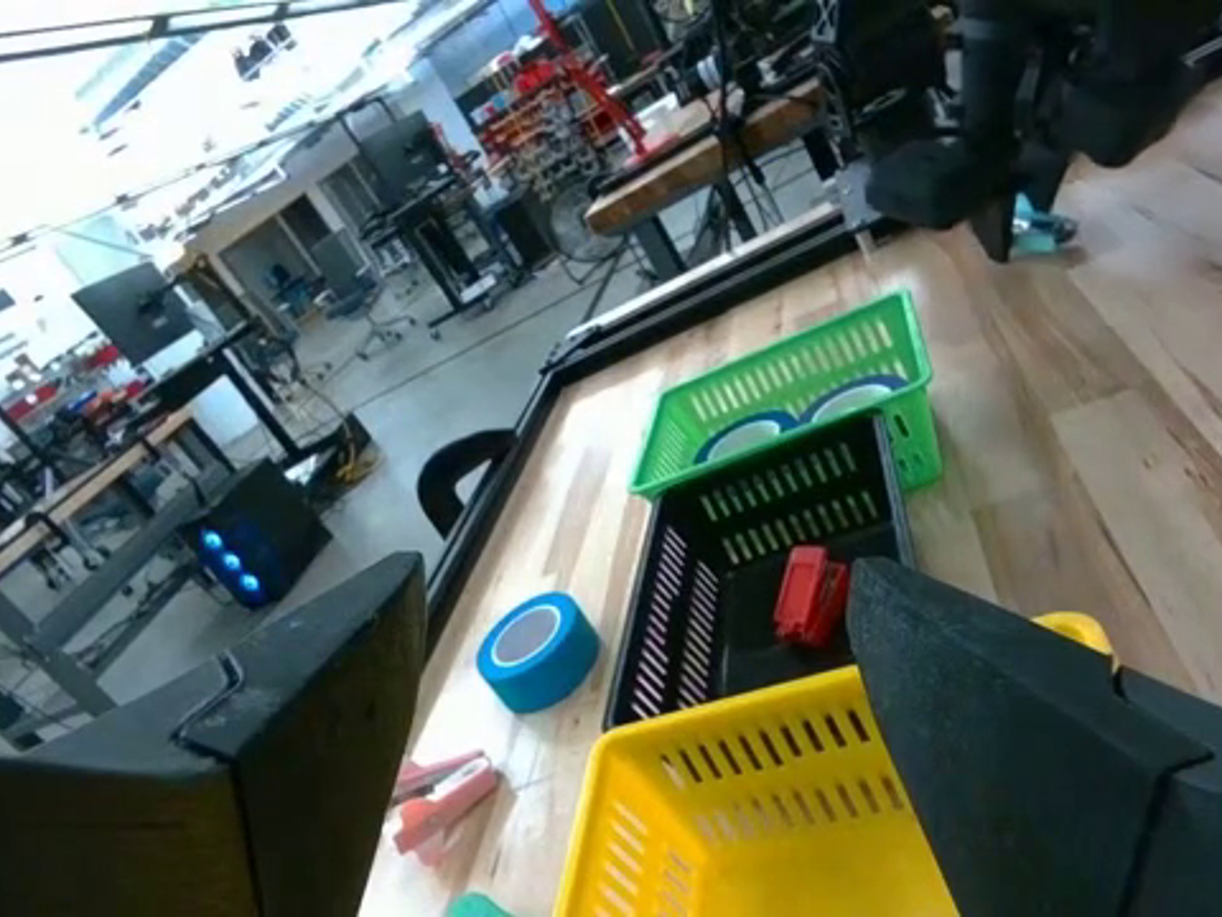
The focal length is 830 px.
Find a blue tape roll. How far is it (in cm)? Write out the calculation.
Position in the image: (540, 650)
Edge pixels: (498, 694), (581, 611)
Size in pixels = √((581 - 498)² + (694 - 611)²) = 117 px
Physical size ≈ 5.8 cm
Depth = focal length × physical size / size in pixels = 830 × 5.8 / 117 = 41.1 cm
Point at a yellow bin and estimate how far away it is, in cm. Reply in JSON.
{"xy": [744, 813], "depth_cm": 27.2}
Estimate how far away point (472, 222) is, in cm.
450.3
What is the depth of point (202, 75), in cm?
423.3
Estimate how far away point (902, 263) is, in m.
0.621
